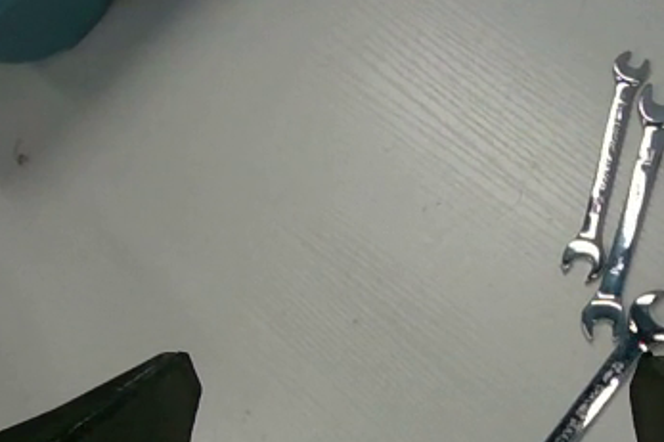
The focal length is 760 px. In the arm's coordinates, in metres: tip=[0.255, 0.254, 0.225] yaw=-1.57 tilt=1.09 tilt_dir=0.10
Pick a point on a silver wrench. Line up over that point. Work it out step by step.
Silver wrench: at (630, 77)
Where the gripper would land: (501, 409)
Error right in the picture ~ 0.070 m
Error up in the picture ~ 0.165 m
Picture right, in the arm's axes = (cos(yaw), sin(yaw)) = (cos(-1.57), sin(-1.57)) = (0.001, -1.000)
Picture up, in the arm's axes = (-sin(yaw), cos(yaw)) = (1.000, 0.001)
Move = error right * picture right + error up * picture up = 0.070 * (0.001, -1.000) + 0.165 * (1.000, 0.001) = (0.165, -0.070) m
New position = tip + move = (0.255, 0.254) + (0.165, -0.070) = (0.420, 0.184) m
Length of the move = sqrt(0.165**2 + (-0.070)**2) = 0.179 m
Lined up already (within 0.02 m)? 0.179 >= 0.02, so no
